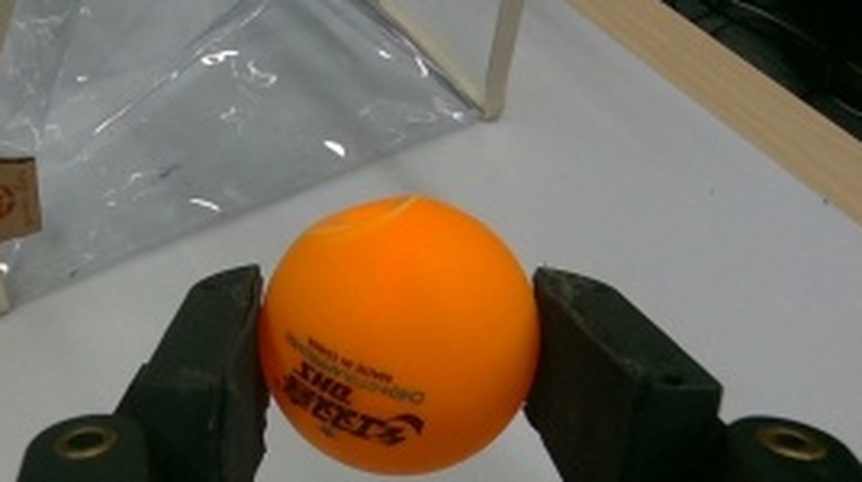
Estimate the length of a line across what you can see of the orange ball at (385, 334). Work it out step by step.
True size ≈ 3.3 cm
Edges: (262, 334), (538, 334)
Size in the image = 538 − 262 = 276 px
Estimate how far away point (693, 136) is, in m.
0.36
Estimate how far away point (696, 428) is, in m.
0.07
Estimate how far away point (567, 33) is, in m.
0.40
